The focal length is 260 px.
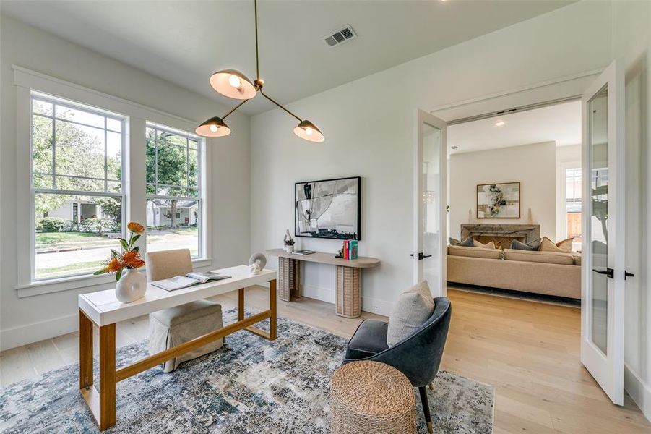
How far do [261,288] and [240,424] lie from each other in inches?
125

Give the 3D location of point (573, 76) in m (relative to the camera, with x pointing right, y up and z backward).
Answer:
(2.28, 1.29, -2.39)

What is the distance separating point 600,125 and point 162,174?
4993 millimetres

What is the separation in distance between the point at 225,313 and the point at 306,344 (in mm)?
1397

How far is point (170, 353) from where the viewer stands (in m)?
1.97

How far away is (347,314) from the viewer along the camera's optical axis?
3422 millimetres

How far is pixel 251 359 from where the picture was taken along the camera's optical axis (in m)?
2.40

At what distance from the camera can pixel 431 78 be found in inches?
124

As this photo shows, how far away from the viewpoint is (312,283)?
428 cm

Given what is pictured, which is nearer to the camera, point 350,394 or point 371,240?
point 350,394

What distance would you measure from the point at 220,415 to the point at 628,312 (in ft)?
10.1

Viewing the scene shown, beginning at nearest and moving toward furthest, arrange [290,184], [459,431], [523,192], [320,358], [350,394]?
[350,394], [459,431], [320,358], [290,184], [523,192]

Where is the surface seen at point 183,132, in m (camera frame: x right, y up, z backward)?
(-2.23, 1.34, -4.11)

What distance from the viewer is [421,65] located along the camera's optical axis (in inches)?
127

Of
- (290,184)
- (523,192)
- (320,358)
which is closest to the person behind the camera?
(320,358)

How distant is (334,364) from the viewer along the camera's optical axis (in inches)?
90.7

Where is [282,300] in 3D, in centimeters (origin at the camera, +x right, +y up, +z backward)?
(-68, -132, -414)

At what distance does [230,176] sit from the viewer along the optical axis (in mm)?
4738

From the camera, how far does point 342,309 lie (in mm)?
3455

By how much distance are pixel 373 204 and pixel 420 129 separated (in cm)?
123

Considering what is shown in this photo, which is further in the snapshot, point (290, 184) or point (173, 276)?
point (290, 184)

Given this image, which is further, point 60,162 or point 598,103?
point 60,162

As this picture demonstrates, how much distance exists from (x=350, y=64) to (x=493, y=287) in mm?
4161
